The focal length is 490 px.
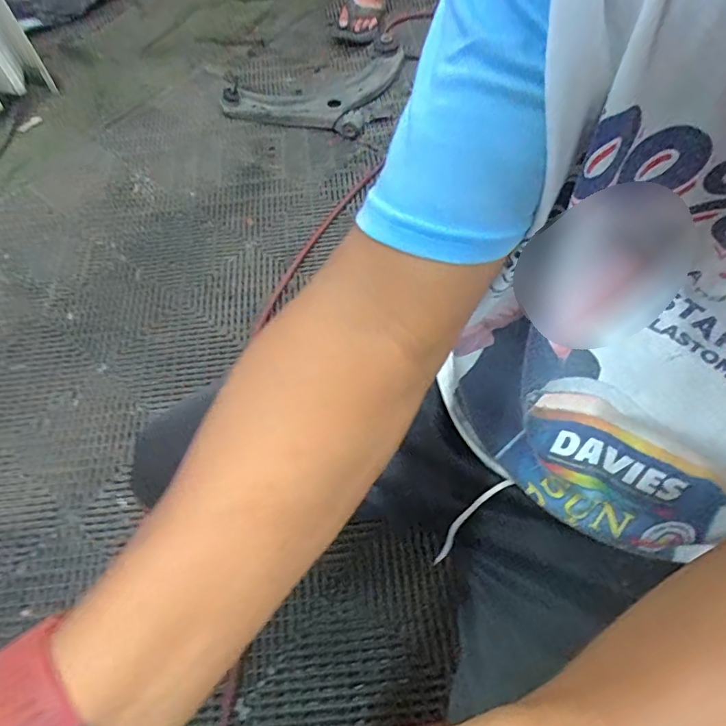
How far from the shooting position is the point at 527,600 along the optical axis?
41.8 centimetres

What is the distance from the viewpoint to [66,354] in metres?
0.97

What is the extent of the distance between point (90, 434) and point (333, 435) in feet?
2.67

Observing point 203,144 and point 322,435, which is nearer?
point 322,435

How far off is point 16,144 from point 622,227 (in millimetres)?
1580

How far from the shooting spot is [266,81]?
4.405 ft

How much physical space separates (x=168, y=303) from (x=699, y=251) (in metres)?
0.95

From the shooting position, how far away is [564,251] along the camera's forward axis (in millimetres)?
261

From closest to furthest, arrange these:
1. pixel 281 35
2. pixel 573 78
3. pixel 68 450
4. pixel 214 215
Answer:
pixel 573 78 → pixel 68 450 → pixel 214 215 → pixel 281 35

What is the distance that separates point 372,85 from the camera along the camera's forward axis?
4.260 feet

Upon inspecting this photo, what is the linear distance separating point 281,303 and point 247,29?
110.7 centimetres

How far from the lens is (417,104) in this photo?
23.4cm

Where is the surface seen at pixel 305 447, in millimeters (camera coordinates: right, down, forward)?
(-26, 38, 222)

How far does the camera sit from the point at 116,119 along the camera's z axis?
4.451 feet

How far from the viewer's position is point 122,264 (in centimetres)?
108.0

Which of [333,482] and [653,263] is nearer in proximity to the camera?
[333,482]

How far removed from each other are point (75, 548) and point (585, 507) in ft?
2.52

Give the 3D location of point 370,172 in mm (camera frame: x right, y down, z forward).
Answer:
(17, -456, 1181)

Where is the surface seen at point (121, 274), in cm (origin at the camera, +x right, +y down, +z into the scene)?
(-52.4, -19.3, 107.3)

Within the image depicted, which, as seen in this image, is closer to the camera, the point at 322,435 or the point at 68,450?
the point at 322,435

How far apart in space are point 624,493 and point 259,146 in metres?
1.18

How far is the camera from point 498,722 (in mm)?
204

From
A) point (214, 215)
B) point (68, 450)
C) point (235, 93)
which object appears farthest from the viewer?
point (235, 93)
